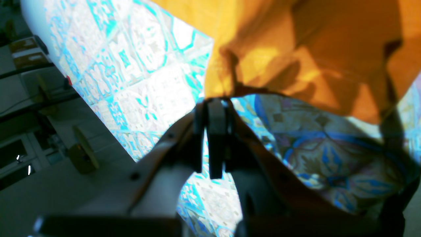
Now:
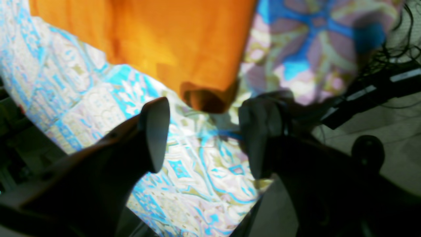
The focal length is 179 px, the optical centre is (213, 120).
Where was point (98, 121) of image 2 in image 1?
[159, 103]
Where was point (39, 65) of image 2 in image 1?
[106, 39]
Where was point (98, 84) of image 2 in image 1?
[172, 64]
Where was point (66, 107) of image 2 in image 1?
[124, 84]
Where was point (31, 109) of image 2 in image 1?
[81, 82]
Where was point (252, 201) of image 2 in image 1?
hidden
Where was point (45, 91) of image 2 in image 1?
[105, 66]
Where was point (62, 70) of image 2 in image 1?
[133, 47]
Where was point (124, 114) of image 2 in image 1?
[195, 98]
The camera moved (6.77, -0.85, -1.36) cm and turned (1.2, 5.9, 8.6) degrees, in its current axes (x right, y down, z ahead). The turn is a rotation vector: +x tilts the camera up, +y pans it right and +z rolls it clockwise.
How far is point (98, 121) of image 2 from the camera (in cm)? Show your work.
Match in image 1: (159, 103)
Lens distortion: small
Corrected for the turn = (159, 103) rotated by (-1.2, -5.9, -8.6) degrees = (137, 116)
Disparity in x = 137 - 98 = 39 px
Pixels from centre = 137 - 213 = -76 px
Depth = (focal length · move right - pixels from centre · move ahead) / disparity = (179 · 6.77 - (-76) · (-1.36)) / 39 = (1211.83 - 103.36) / 39 = 1108.47 / 39 = 28.4 cm
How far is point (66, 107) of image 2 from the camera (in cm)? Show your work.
Match in image 1: (124, 84)
Lens distortion: small
Corrected for the turn = (124, 84) rotated by (-1.2, -5.9, -8.6) degrees = (96, 102)
Disparity in x = 96 - 66 = 30 px
Pixels from centre = 96 - 213 = -117 px
Depth = (focal length · move right - pixels from centre · move ahead) / disparity = (179 · 6.77 - (-117) · (-1.36)) / 30 = (1211.83 - 159.12) / 30 = 1052.71 / 30 = 35.1 cm
